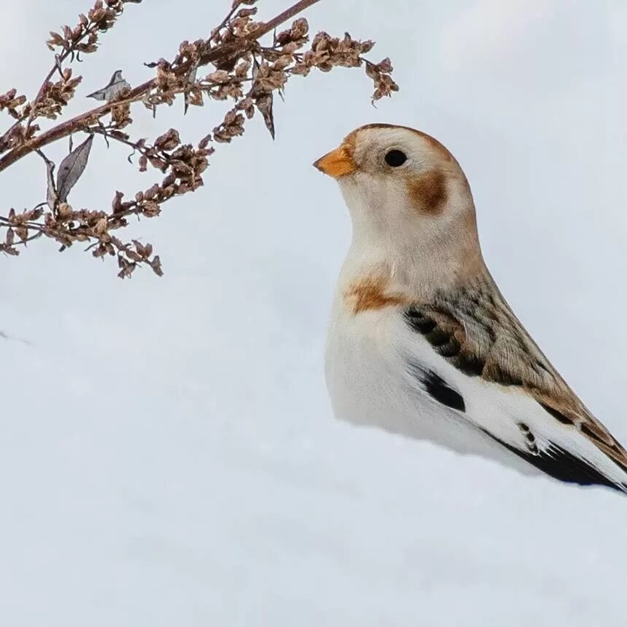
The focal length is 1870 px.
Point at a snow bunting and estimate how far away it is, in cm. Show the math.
Location: (445, 326)
Opposite edges: (332, 150), (563, 480)
Apparent size = √((563 - 332)² + (480 - 150)²) = 403 px
Physical size ≈ 12.3 cm
Distance = focal length × physical size / apparent size = 1870 × 12.3 / 403 = 57.1 cm
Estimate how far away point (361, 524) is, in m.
0.470
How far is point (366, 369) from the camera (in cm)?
56.0
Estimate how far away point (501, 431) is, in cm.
55.5
